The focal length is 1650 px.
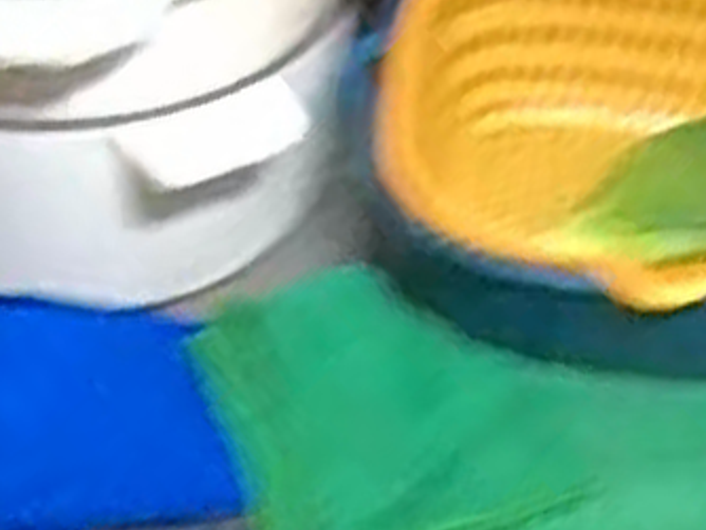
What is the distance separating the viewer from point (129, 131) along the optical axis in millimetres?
630

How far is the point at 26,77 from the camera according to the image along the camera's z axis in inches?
24.29

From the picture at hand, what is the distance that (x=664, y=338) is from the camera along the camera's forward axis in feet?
2.218

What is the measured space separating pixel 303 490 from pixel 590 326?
135 millimetres

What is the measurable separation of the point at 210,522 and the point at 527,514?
0.419 feet

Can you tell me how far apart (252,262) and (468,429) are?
0.134m

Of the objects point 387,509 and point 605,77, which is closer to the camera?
point 387,509

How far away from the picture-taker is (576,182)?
0.829m

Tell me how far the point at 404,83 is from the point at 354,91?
80 mm

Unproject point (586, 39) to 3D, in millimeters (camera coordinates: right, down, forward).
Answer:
(114, -111, 815)

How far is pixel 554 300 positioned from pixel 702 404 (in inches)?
2.91

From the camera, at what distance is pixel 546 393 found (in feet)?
2.225

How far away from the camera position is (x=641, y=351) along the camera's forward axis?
2.223 ft

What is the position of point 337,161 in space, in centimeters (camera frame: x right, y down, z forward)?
(-0.7, -4.6, 73.2)

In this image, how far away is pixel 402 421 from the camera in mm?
672

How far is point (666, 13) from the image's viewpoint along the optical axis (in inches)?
32.17

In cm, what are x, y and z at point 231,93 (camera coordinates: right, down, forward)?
(-4.8, -6.7, 64.7)

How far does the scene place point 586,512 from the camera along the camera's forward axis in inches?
26.23

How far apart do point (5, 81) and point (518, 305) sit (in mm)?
223
